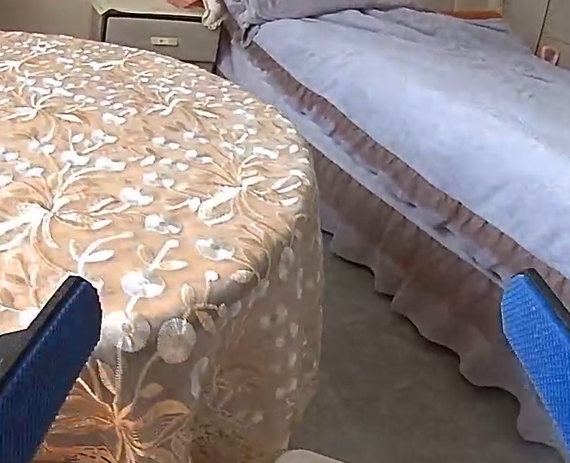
Of the spot at (321, 434) and the spot at (115, 56), which one is farther from the camera?
Answer:
the spot at (321, 434)
I need to know which is nearer the camera, the spot at (391, 122) or the spot at (151, 49).
Answer:
the spot at (391, 122)
The spot at (491, 84) or the spot at (534, 75): which one is farther away from the camera?
Answer:
the spot at (534, 75)
Camera-to-spot at (264, 218) range? No need to be exact. Don't use digits.
Answer:
thirty-six centimetres
